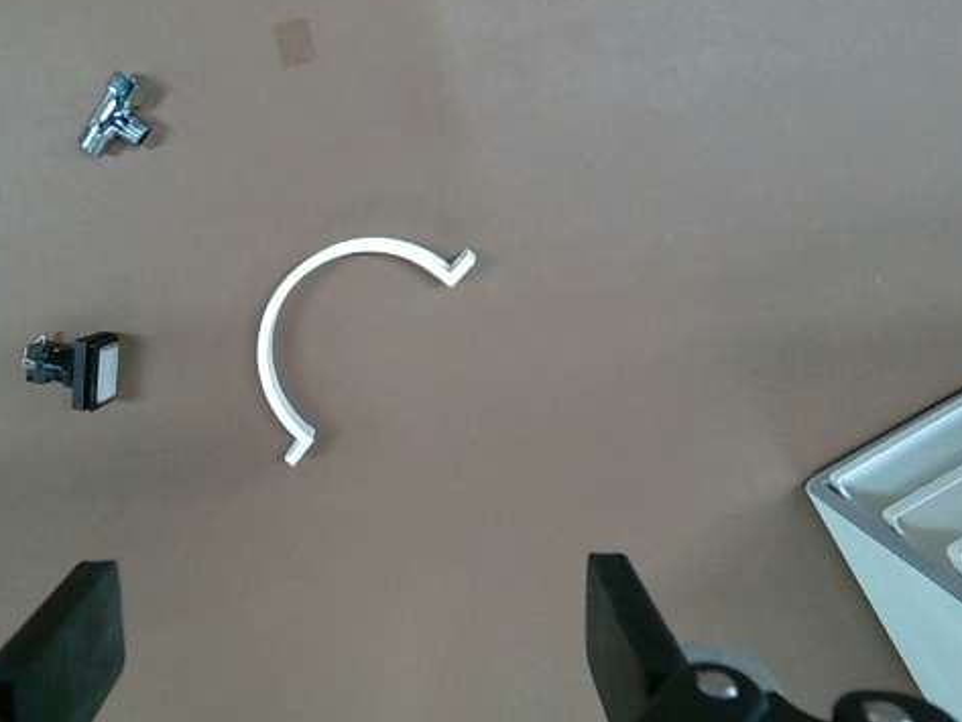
Question: What is the Euclidean distance from the gripper fingertips to the white curved clip @ (x=452, y=271)?
Answer: roughly 39.2 cm

